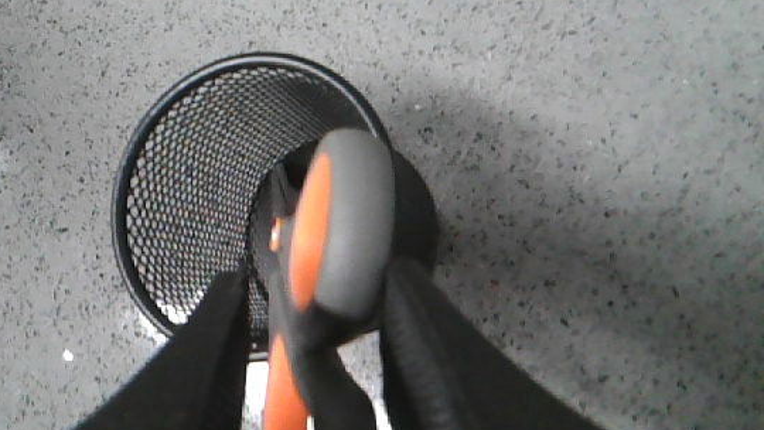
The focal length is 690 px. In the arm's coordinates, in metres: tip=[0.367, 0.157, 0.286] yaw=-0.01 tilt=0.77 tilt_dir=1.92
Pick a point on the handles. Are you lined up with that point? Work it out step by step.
Handles: at (347, 215)
Where the gripper would land if lowered vertically: (320, 317)
Error right in the image ~ 0.011 m
Error up in the image ~ 0.012 m
Image right, in the arm's axes = (cos(yaw), sin(yaw)) = (cos(-0.01), sin(-0.01)) = (1.000, -0.010)
Image up, in the arm's axes = (-sin(yaw), cos(yaw)) = (0.010, 1.000)
Move = error right * image right + error up * image up = 0.011 * (1.000, -0.010) + 0.012 * (0.010, 1.000) = (0.011, 0.012) m
Goal = tip + move = (0.367, 0.157) + (0.011, 0.012) = (0.378, 0.169) m
Length of the move = sqrt(0.011**2 + 0.012**2) = 0.016 m
Lined up (within 0.02 m)? 0.016 < 0.02, so yes
